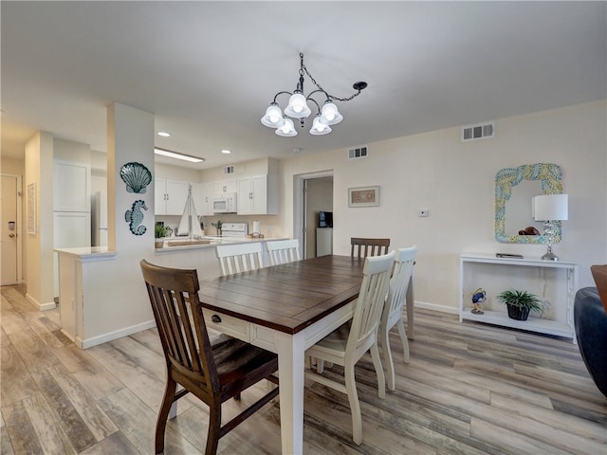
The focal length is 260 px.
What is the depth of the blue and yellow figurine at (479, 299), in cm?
313.9
